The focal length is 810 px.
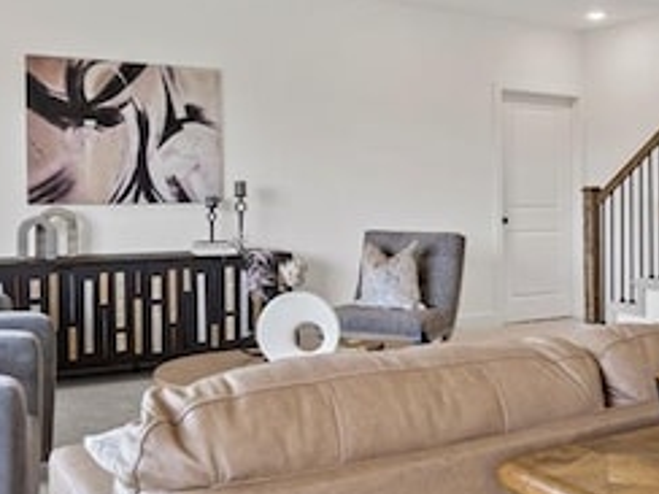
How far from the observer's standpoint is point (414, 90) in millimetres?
6047

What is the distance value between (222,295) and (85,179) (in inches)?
42.0

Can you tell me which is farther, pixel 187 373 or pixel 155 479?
pixel 187 373

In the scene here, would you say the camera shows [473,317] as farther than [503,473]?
Yes

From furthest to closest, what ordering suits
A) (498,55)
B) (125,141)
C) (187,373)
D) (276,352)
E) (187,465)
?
(498,55) → (125,141) → (187,373) → (276,352) → (187,465)

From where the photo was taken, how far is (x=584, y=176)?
6.88m

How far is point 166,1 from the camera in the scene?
16.9ft

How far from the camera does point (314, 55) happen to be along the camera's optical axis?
18.5 feet

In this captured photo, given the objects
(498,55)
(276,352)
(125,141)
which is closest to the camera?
(276,352)

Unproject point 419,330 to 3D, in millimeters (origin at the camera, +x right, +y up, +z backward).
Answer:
(510, -448, -4453)

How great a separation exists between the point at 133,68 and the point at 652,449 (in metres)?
4.41

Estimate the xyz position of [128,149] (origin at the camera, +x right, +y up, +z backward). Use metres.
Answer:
(-1.20, 0.61, -5.10)

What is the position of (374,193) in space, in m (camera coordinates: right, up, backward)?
(0.34, 0.40, -5.91)

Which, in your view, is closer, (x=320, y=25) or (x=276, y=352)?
(x=276, y=352)

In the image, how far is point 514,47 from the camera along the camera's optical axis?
254 inches

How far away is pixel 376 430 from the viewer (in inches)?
48.4

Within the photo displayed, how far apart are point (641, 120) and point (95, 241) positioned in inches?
168

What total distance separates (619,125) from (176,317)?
3945 mm

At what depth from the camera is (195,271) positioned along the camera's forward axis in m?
4.98

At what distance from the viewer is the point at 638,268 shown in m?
5.98

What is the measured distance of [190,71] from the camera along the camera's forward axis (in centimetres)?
523

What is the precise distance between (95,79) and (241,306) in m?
1.62

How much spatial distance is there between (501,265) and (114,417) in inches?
137
